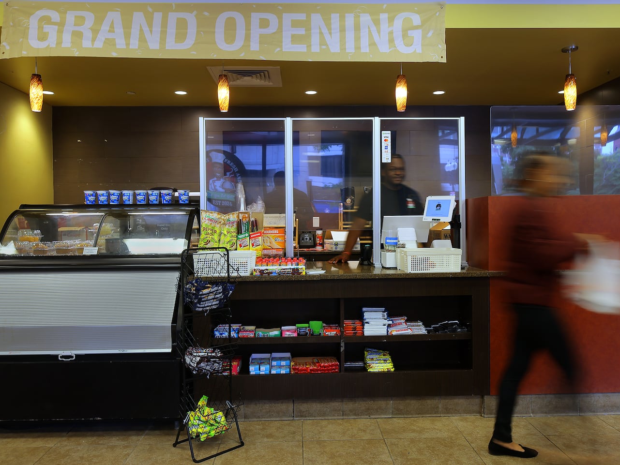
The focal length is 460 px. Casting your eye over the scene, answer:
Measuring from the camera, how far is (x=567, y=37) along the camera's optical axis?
4.36m

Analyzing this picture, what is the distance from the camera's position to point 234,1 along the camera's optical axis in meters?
3.44

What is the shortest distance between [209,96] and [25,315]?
428cm

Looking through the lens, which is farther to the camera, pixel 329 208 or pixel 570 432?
pixel 329 208

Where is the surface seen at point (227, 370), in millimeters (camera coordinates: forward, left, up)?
(2974, 529, -885)

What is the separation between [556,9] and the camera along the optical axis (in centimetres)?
412

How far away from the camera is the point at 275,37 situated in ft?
10.4

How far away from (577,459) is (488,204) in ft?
5.54

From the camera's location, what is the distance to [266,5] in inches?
128

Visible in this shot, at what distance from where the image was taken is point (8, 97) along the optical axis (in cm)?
593

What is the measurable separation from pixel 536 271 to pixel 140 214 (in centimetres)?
273

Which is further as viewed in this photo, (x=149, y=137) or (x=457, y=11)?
(x=149, y=137)

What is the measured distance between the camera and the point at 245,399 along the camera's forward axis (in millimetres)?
3251

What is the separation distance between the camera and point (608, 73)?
5372 millimetres

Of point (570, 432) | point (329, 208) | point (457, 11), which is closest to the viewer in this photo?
point (570, 432)

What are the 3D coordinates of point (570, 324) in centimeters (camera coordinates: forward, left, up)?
(321, -185, -65)

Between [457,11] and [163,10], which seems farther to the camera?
[457,11]

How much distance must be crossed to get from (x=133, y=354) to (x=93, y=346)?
0.87 ft

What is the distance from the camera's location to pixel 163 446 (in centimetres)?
287

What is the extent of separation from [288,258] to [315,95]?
12.0 ft

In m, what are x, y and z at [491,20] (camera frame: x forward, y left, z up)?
(4.14, -1.65, 1.93)

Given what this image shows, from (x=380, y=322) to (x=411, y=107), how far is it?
4615 millimetres

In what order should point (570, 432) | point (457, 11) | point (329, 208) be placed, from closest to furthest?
point (570, 432)
point (457, 11)
point (329, 208)
